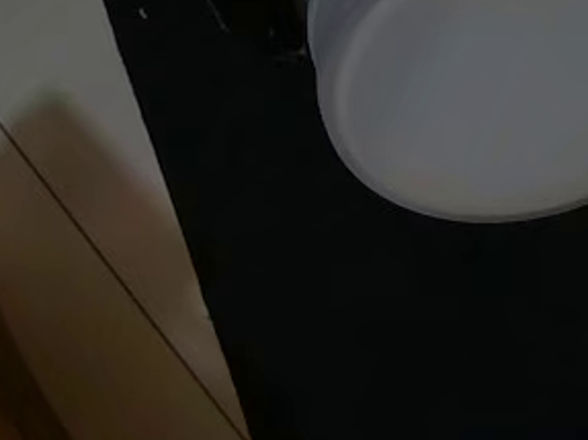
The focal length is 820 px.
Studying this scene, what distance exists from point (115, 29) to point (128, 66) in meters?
0.038

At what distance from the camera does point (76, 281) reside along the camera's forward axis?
0.883 m

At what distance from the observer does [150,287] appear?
2.784 ft

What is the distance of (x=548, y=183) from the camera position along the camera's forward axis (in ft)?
0.241

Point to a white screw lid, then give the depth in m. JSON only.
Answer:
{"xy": [509, 54], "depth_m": 0.064}

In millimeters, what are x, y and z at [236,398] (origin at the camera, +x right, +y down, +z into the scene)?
(-54, 175, 833)

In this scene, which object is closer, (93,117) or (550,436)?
(550,436)

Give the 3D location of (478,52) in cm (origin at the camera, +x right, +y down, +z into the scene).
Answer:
(1.5, -1.4, 6.4)

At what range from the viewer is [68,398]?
91.1 centimetres

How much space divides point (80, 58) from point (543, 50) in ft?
2.690

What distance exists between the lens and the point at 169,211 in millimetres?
825

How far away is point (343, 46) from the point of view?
0.212ft

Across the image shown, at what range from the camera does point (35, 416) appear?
0.914 m

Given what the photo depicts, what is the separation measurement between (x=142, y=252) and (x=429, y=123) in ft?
2.606

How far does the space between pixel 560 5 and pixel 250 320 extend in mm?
760

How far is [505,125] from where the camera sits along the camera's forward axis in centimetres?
6.9
